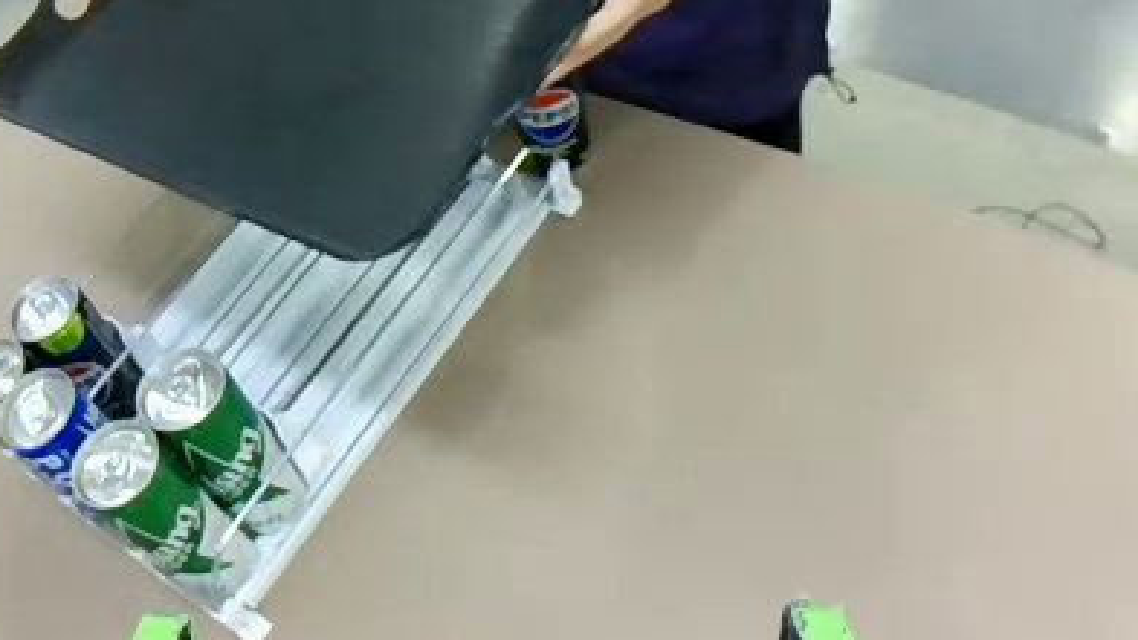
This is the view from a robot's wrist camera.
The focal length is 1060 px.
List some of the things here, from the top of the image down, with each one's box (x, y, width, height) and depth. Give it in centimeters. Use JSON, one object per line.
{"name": "black soda can", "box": [12, 278, 130, 142], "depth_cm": 60.6}
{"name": "green soda can", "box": [139, 350, 168, 186], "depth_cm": 53.1}
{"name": "green soda can", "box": [72, 420, 183, 171], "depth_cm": 51.1}

